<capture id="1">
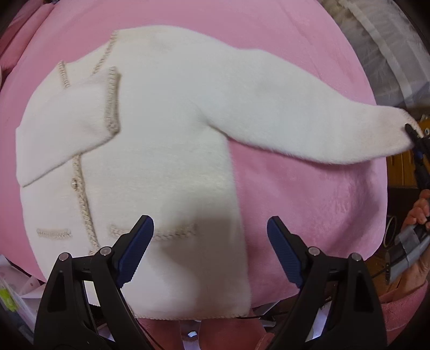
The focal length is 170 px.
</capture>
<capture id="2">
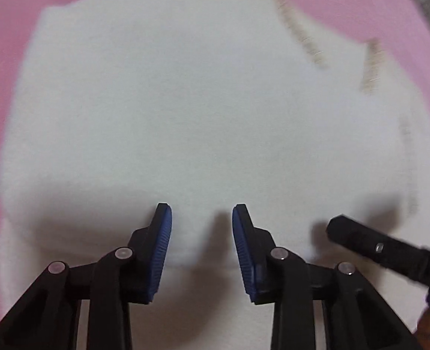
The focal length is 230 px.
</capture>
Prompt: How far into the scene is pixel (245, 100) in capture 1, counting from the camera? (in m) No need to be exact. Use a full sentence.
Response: The range from the camera to pixel (245, 100) in capture 1 is 0.26 metres.

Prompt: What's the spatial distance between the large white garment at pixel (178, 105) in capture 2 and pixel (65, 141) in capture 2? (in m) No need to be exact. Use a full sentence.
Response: A straight line from the large white garment at pixel (178, 105) in capture 2 to pixel (65, 141) in capture 2 would be 0.09 metres long.

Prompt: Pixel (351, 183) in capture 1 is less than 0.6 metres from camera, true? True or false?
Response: true

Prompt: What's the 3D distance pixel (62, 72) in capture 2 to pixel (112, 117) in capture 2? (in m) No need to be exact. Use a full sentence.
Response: The Euclidean distance from pixel (62, 72) in capture 2 to pixel (112, 117) in capture 2 measures 0.07 metres.

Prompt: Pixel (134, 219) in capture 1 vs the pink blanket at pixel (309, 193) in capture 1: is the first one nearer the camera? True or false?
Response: true

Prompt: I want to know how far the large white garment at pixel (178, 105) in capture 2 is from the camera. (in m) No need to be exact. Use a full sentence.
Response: The distance from the camera to the large white garment at pixel (178, 105) in capture 2 comes out to 0.18 metres.

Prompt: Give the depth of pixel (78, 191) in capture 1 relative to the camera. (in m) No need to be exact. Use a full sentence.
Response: Pixel (78, 191) in capture 1 appears at a camera distance of 0.23 metres.

